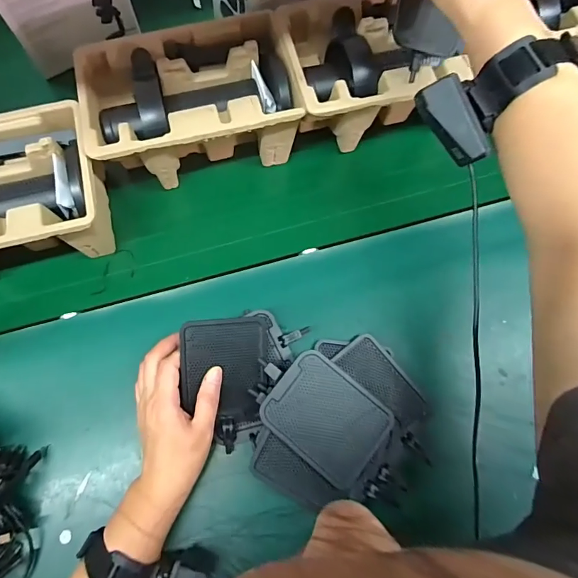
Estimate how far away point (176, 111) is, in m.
0.41
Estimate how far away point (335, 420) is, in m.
0.35
